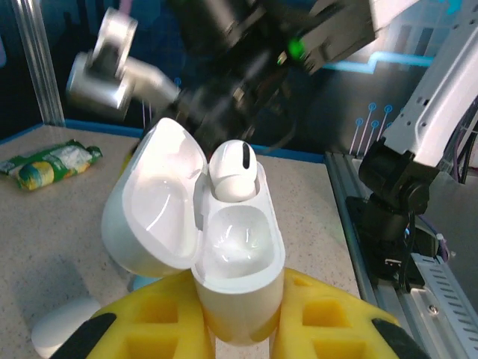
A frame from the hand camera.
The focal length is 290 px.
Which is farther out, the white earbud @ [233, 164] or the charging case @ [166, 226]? the white earbud
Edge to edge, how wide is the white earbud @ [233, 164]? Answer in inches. about 0.5 inches
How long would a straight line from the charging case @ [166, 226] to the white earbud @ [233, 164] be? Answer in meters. about 0.029 meters
